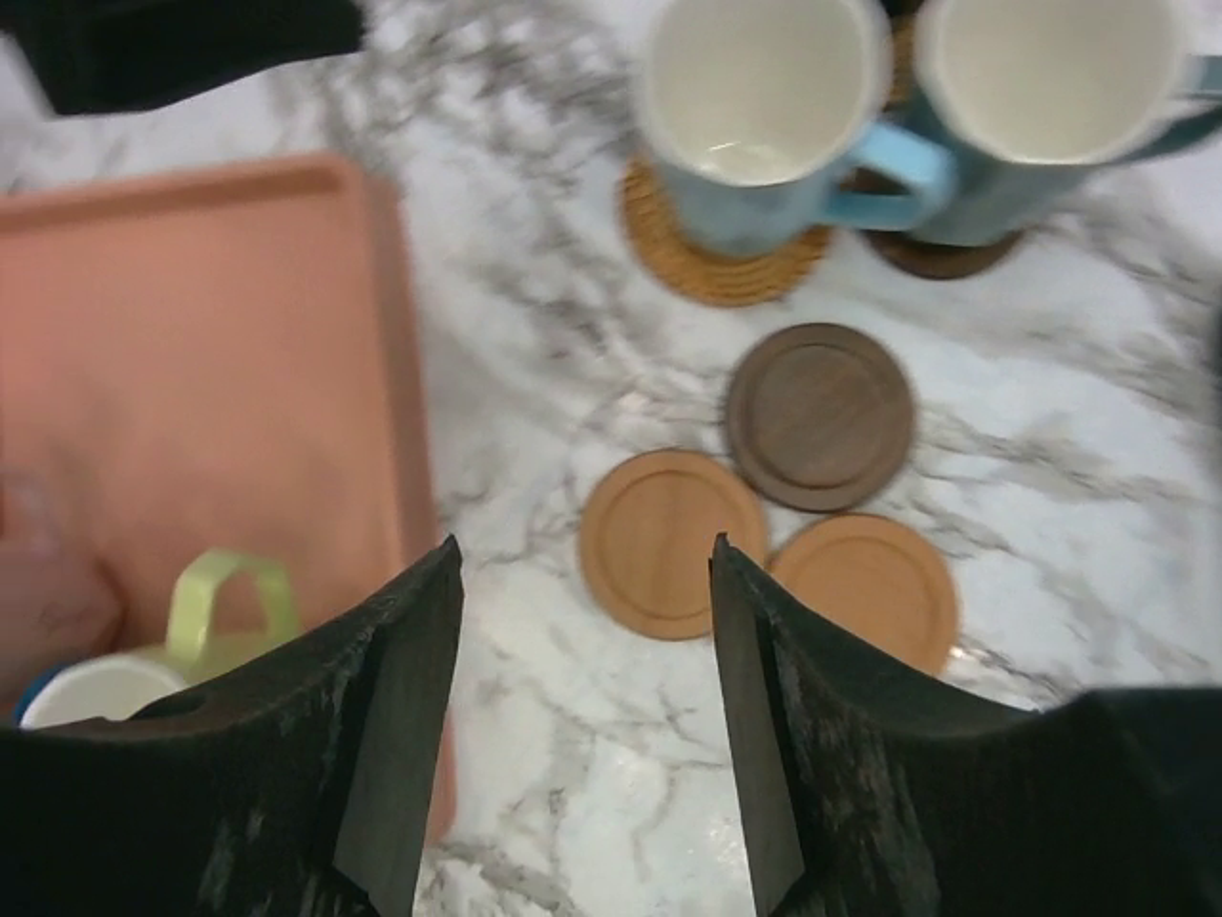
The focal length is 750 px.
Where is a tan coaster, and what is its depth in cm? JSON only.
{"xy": [711, 277], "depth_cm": 36.2}
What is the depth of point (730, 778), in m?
0.352
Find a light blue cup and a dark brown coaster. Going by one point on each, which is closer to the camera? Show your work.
Light blue cup: at (757, 94), depth ≈ 28.0 cm
Dark brown coaster: at (821, 415), depth ≈ 35.2 cm
Compare the depths: 28.0 < 35.2
Closer: light blue cup
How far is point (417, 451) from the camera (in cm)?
36.7
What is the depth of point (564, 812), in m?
0.359
